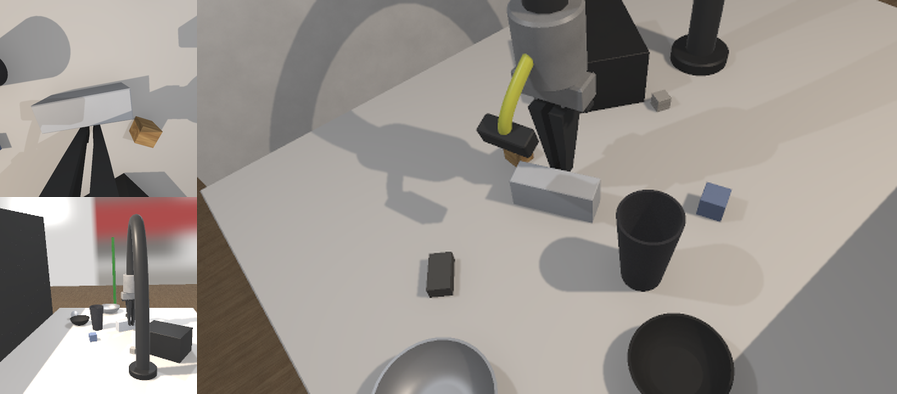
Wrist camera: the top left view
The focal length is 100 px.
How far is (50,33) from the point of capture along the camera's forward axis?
0.129m

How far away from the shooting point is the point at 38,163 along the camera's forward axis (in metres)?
0.193

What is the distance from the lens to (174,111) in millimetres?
156

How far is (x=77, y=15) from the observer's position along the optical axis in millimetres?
123

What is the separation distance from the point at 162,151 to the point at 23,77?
264 mm

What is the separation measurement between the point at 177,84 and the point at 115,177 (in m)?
0.209

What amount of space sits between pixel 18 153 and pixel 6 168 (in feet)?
0.164

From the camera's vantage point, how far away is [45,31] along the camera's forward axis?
12.9 cm

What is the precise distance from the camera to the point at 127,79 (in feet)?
0.471

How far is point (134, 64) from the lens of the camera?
0.138m

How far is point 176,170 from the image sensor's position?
0.192 metres

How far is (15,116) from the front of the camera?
6.48 inches

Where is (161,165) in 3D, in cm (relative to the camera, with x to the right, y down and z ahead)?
(12.3, 13.0, 18.9)

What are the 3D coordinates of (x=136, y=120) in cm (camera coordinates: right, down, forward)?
(6.0, 3.4, 15.6)

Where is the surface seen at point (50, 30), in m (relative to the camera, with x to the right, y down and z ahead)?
(-0.061, -0.088, 0.128)
